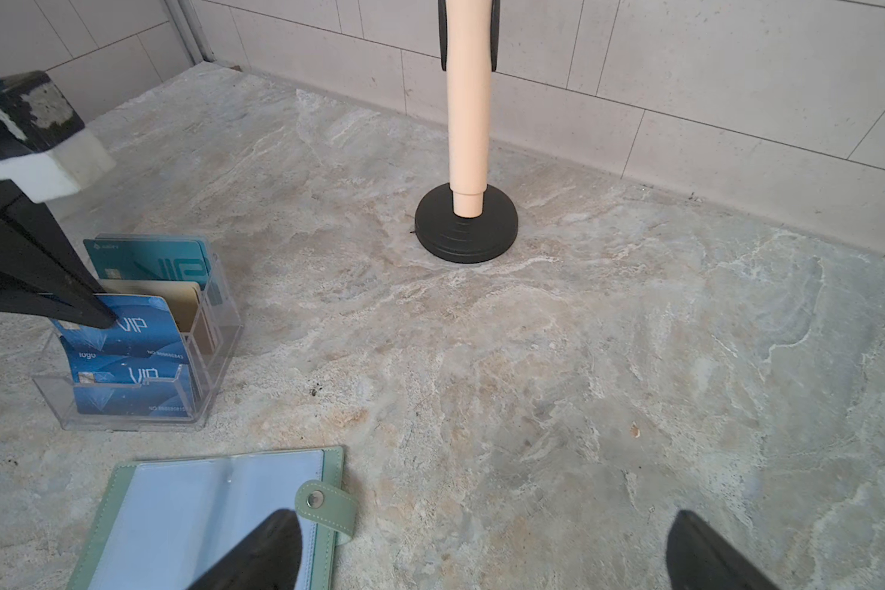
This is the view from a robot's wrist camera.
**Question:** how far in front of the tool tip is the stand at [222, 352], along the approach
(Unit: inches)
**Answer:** 8.8

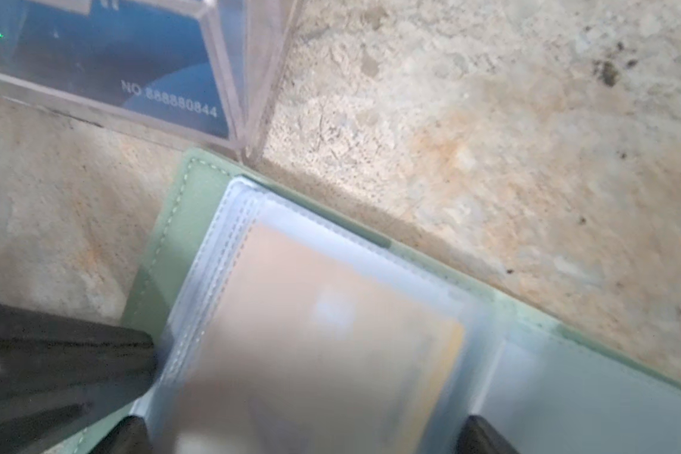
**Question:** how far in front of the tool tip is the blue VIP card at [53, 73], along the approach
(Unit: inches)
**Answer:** 2.0

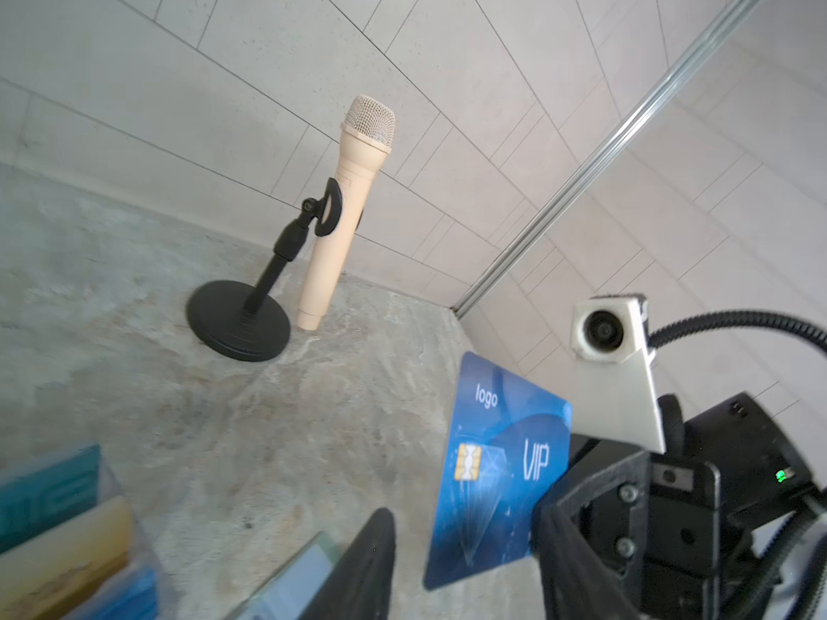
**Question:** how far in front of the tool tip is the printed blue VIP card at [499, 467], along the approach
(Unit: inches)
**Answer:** 1.0

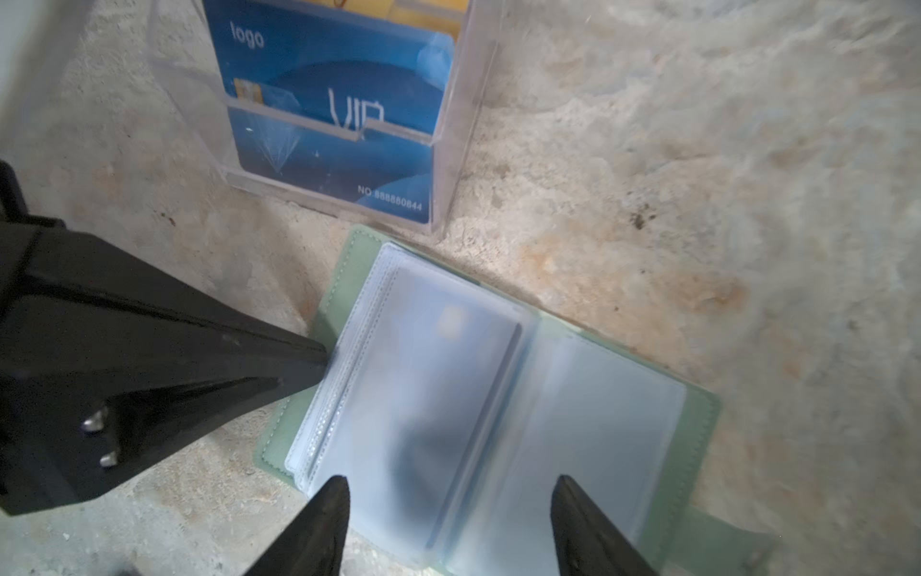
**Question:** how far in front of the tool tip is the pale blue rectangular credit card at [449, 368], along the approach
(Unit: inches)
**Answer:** 1.5

